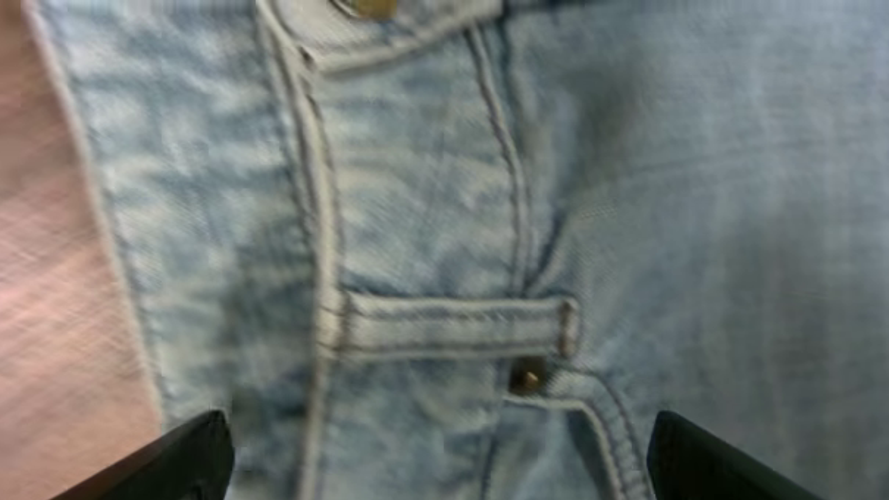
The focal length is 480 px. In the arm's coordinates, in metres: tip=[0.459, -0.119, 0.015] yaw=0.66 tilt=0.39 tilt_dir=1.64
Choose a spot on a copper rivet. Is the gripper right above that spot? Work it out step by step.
Copper rivet: pixel (528, 377)
Going straight down, the gripper lands at: (421, 394)
Error right in the image ≈ 0.027 m
Error up in the image ≈ 0.003 m
Image right, in the arm's axes = (cos(yaw), sin(yaw)) = (cos(0.66), sin(0.66)) = (0.790, 0.613)
Image up, in the arm's axes = (-sin(yaw), cos(yaw)) = (-0.613, 0.790)
Move = error right · image right + error up · image up = 0.027 · (0.790, 0.613) + 0.003 · (-0.613, 0.790) = (0.019, 0.019) m
New position = tip + move = (0.459, -0.119) + (0.019, 0.019) = (0.478, -0.100) m
Distance to move = √(0.019² + 0.019²) = 0.027 m
Lined up (within 0.02 m)? 0.027 ≥ 0.02, so no
